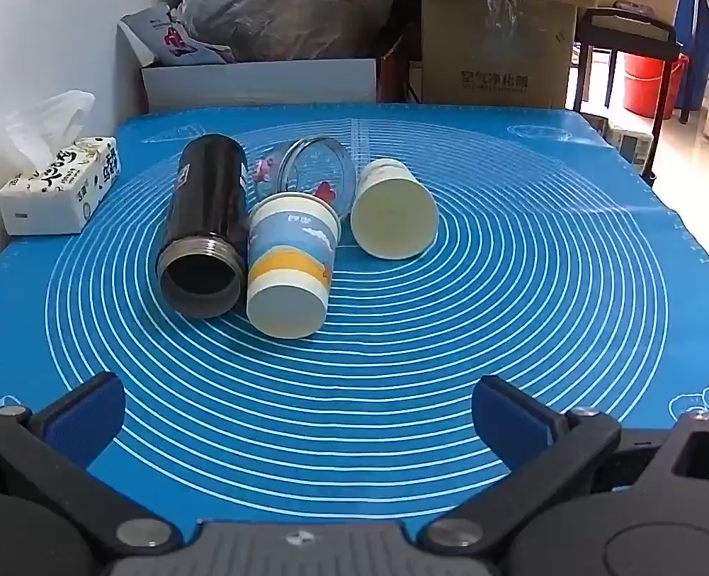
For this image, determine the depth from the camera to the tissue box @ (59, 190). Approximately 42.0 cm.
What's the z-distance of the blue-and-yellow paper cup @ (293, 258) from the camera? Its depth is about 32.8 cm.
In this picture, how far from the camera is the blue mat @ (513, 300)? 37.6 cm.
